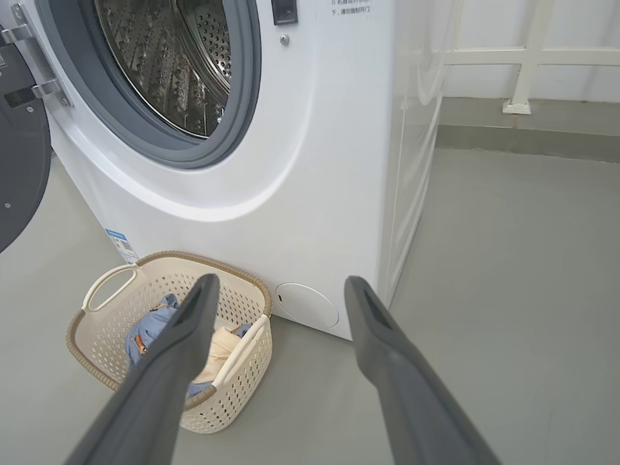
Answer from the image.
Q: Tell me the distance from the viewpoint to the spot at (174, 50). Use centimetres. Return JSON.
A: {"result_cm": 50.3}
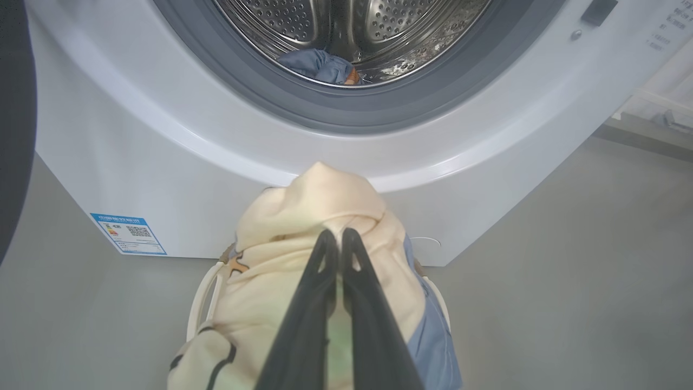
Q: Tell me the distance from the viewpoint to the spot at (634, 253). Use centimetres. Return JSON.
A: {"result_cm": 70.9}
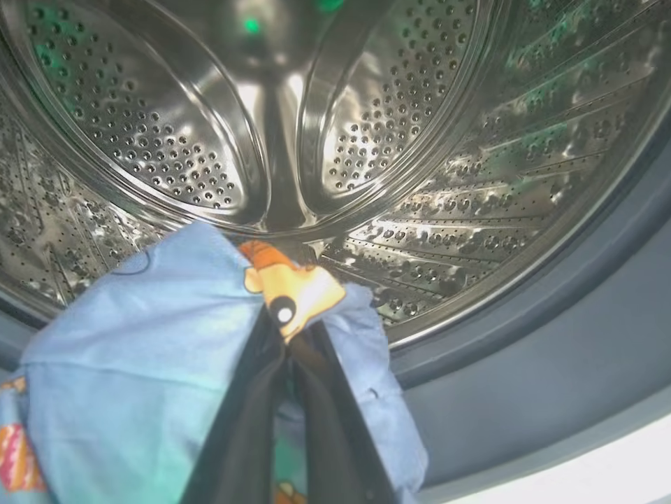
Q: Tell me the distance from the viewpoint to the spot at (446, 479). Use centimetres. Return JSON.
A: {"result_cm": 15.9}
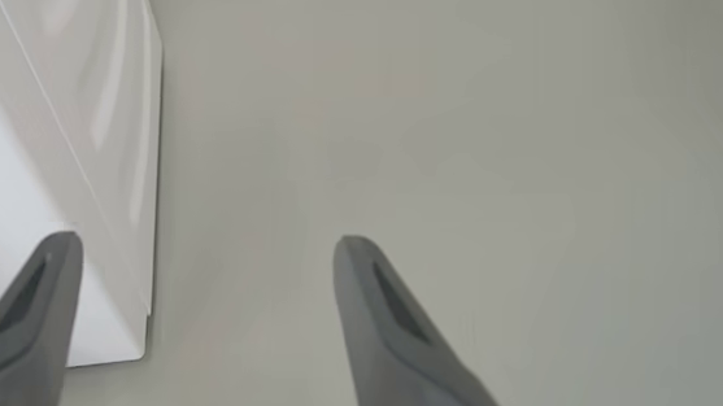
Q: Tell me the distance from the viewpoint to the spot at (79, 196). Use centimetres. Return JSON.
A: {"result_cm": 35.7}
